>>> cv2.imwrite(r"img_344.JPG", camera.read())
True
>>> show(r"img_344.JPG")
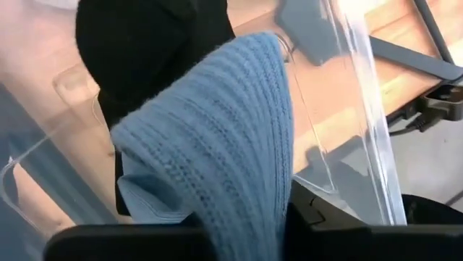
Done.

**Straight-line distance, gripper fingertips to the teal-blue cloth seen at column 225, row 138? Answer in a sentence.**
From the fingertips, the distance to the teal-blue cloth seen at column 225, row 138 comes to 5.1 centimetres.

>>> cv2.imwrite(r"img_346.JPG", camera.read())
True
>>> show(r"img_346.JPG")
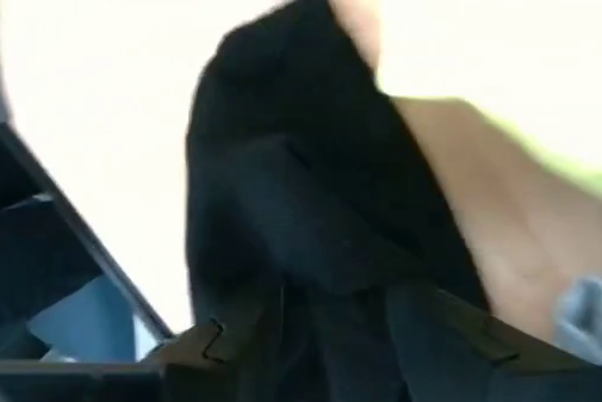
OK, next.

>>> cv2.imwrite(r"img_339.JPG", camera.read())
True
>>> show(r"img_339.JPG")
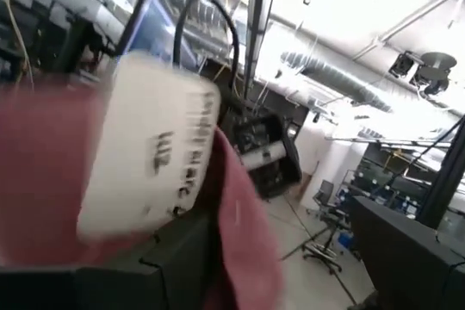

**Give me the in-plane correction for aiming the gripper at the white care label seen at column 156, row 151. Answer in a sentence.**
The sideways and vertical offset from the gripper's axis to the white care label seen at column 156, row 151 is 4.0 centimetres left and 2.9 centimetres up.

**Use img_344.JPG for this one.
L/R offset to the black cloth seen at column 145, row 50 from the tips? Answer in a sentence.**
The off-center distance of the black cloth seen at column 145, row 50 from the gripper centerline is 5.0 centimetres left.

